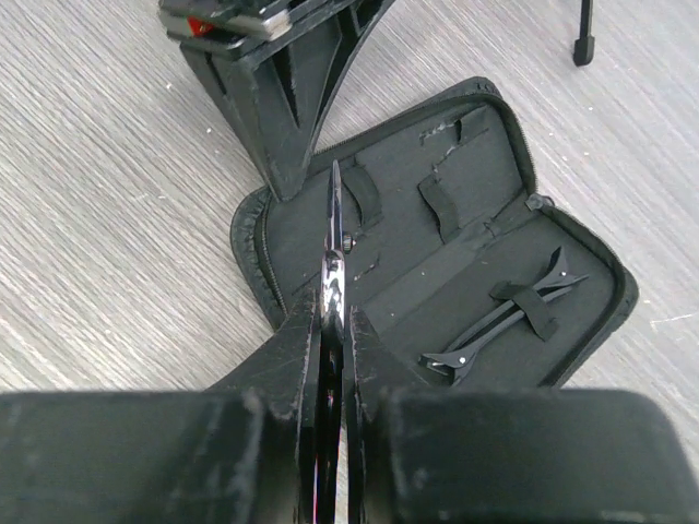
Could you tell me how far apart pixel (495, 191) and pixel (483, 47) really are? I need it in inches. 5.0 in
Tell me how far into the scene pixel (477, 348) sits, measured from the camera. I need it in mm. 284 mm
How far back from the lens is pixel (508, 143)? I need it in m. 0.343 m
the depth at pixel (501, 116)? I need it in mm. 344 mm
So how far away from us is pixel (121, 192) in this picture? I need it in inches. 9.8 in
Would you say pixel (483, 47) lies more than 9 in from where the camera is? yes
